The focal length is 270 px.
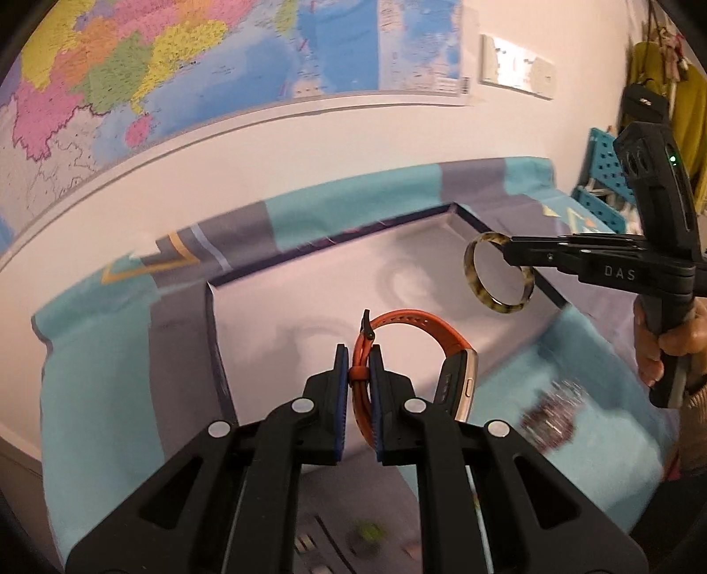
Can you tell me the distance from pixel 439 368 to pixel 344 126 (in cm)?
28.0

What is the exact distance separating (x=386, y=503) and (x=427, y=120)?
1.391 feet

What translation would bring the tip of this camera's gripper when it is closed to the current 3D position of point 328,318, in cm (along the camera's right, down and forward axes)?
(-2.3, -0.6, 10.5)

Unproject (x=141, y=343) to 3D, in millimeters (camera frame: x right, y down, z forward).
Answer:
(-224, 61, 213)

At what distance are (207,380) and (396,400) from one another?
0.591 ft

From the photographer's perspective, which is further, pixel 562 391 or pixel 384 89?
pixel 384 89

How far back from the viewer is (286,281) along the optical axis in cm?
26.4

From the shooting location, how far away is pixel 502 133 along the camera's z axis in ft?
1.26

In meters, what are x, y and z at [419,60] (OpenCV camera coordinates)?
(0.081, -0.285, 0.251)

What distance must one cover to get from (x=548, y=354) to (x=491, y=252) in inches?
5.22

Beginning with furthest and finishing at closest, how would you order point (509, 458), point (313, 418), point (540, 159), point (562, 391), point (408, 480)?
point (540, 159), point (562, 391), point (408, 480), point (313, 418), point (509, 458)

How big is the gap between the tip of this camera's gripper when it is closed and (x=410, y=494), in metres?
0.11

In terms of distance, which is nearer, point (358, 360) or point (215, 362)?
point (358, 360)

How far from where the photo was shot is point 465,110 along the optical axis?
1.078ft

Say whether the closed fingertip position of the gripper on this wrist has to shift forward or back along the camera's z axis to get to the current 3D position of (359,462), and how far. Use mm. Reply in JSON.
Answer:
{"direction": "forward", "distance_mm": 25}

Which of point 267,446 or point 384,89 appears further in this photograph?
point 384,89

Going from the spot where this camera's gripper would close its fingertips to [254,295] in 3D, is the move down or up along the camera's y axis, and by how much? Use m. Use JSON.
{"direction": "up", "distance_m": 0.025}

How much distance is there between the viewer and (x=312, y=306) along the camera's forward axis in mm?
245

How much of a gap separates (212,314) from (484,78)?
18.87 inches

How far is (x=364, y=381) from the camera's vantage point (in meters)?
0.11

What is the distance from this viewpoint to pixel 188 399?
0.18m

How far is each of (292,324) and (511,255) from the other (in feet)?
0.61

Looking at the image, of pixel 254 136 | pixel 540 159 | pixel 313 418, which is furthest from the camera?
pixel 540 159

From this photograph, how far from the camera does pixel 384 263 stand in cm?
28.0

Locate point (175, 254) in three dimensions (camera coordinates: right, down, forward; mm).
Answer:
(-213, -35, 269)

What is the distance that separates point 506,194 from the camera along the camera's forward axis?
0.45m

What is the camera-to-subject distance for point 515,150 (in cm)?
42.4
